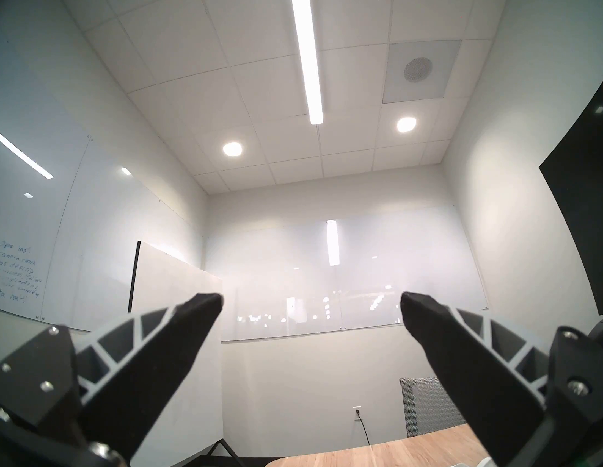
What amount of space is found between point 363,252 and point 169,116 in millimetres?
2355

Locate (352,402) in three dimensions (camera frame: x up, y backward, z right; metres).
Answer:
(-1.578, -2.367, 0.469)

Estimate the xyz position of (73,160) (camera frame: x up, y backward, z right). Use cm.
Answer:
(45.3, -149.3, -144.0)

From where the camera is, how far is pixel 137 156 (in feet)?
7.088

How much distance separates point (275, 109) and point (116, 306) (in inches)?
79.99

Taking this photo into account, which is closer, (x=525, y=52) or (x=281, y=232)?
(x=525, y=52)

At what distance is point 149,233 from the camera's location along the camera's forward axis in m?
2.237

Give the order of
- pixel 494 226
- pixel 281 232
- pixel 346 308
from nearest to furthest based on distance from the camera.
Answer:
1. pixel 494 226
2. pixel 346 308
3. pixel 281 232

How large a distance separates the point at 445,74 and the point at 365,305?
228.3 centimetres

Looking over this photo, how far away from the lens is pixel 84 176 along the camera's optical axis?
1.582m

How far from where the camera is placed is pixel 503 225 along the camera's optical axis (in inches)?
83.33

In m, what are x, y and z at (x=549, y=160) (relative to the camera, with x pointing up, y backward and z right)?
(0.433, -1.331, 1.486)

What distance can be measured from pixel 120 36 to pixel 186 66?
0.531m

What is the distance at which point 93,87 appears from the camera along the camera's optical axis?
65.40 inches

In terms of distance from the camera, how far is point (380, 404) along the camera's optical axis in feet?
7.620

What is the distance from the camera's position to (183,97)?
84.53 inches

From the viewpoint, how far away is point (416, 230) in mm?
2937

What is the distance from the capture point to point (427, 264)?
2768 millimetres

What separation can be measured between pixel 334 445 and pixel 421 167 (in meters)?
3.200

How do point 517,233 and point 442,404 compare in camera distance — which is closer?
point 442,404

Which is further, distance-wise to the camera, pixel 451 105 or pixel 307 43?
pixel 451 105

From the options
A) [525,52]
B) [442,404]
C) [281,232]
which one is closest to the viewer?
[442,404]

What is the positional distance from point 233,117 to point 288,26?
3.148 feet
